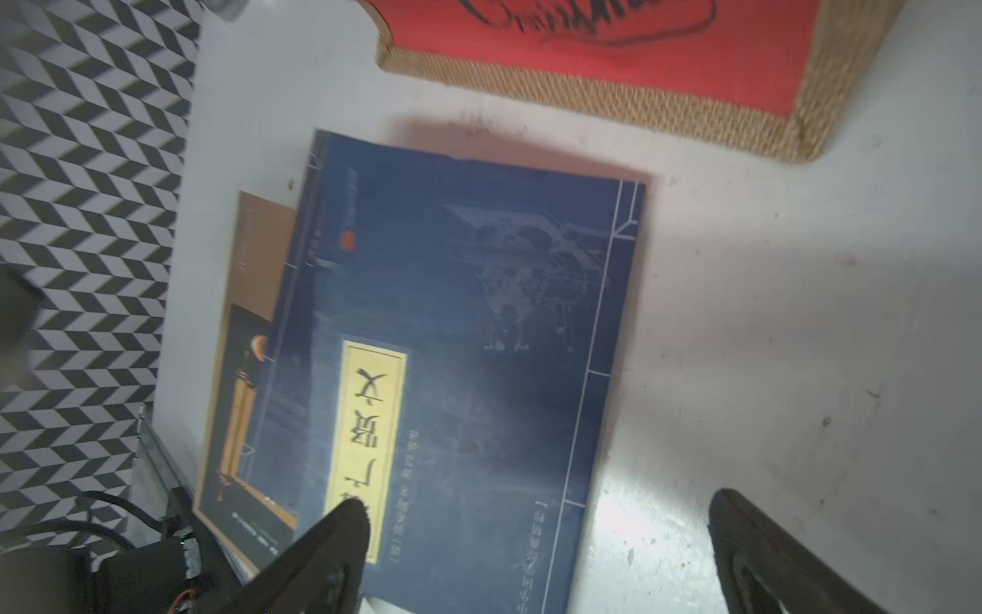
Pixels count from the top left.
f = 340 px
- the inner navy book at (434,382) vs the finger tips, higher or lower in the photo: higher
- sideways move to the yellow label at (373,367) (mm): left by 60
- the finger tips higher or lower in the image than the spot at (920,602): higher
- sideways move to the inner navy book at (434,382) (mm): left by 31
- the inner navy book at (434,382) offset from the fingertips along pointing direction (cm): 5.3
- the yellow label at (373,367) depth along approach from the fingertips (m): 0.061
